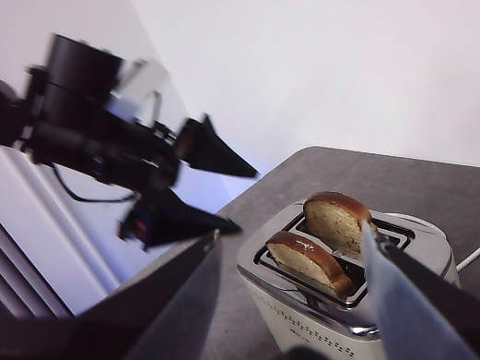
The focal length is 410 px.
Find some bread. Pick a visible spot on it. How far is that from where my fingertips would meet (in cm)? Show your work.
Where the fingertips would meet: pixel (298, 260), depth ~ 12.3 cm
Bread: pixel (297, 254), depth ~ 41.7 cm
Ahead = object depth - fingertip depth = 41.7 - 12.3 = 29.4 cm
Right of the fingertips ~ 0.1 cm
Down from the fingertips ~ 6.5 cm
Distance = sqrt(ahead**2 + right**2 + down**2) = sqrt(29.4**2 + 0.1**2 + 6.5**2) = 30.1 cm
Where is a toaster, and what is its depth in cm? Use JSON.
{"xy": [302, 314], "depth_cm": 41.5}
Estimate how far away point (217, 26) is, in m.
1.17
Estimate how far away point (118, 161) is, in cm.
37.1
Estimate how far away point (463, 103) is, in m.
0.78
